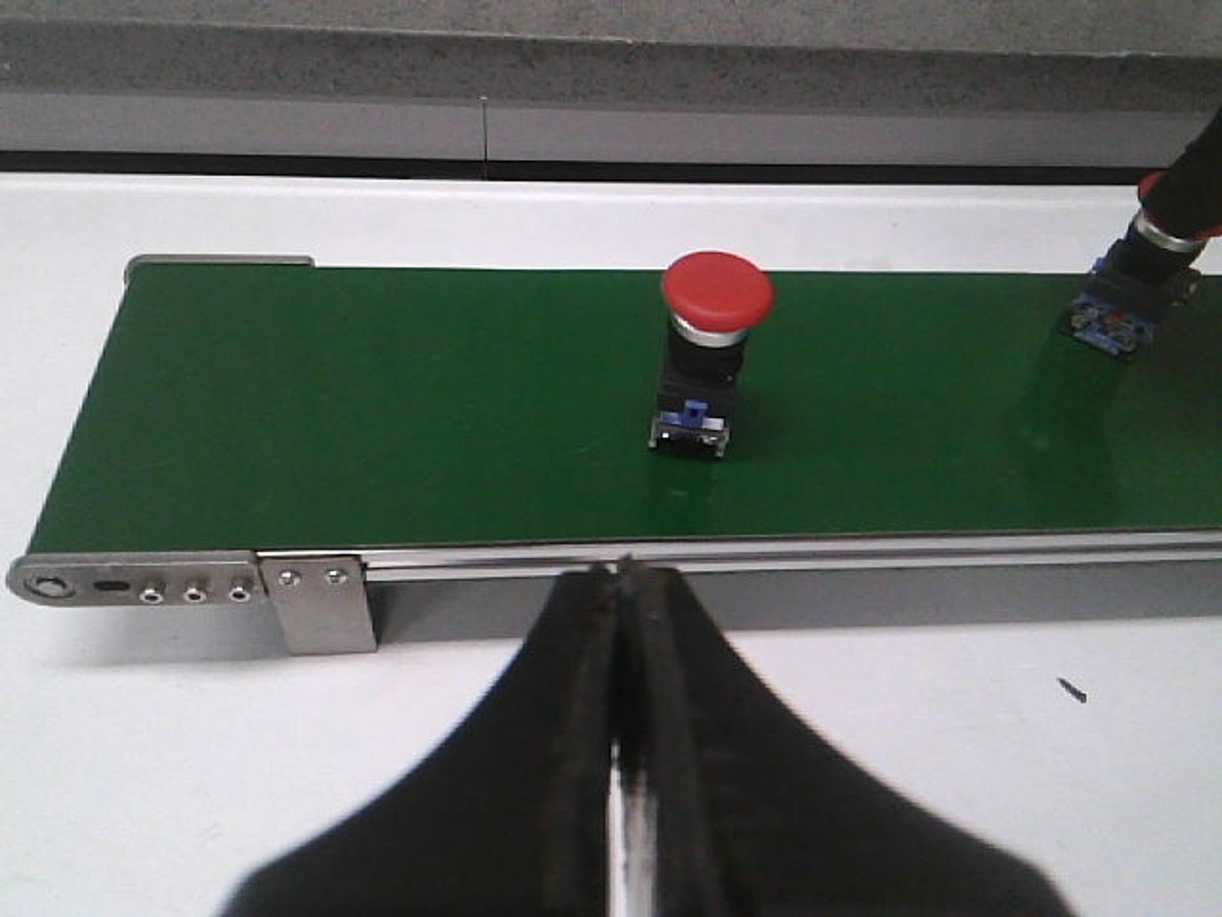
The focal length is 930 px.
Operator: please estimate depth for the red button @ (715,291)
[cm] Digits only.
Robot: 31.1
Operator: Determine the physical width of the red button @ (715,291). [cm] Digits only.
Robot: 3.7
